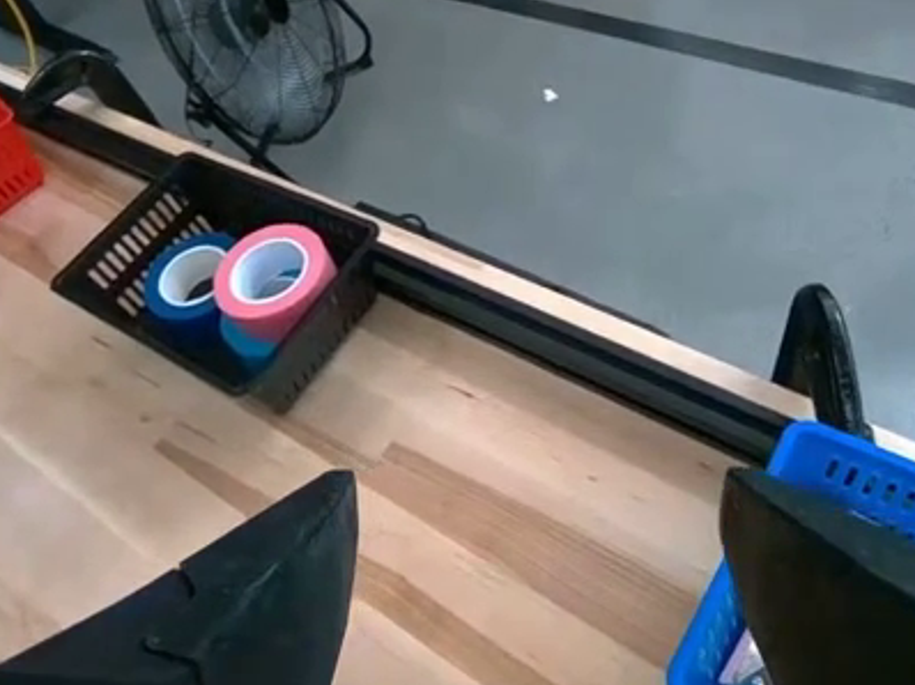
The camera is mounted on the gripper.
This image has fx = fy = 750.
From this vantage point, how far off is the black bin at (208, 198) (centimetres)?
46 cm, roughly.
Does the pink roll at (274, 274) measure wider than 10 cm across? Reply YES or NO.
NO
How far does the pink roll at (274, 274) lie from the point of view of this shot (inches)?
Maybe 16 in.
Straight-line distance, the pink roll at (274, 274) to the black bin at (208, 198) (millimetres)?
Around 99 mm.
